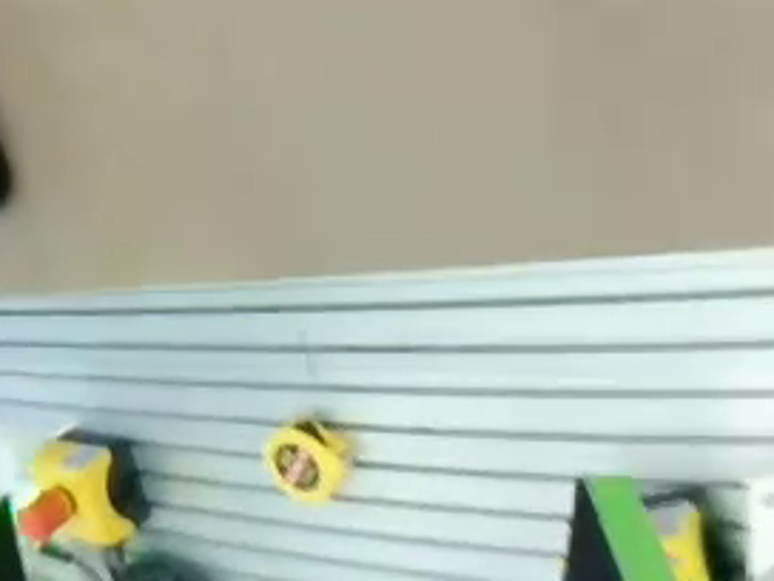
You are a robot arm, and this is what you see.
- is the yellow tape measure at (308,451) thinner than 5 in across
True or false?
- true
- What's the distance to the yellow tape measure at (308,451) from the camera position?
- The camera is 28.0 in from the yellow tape measure at (308,451).
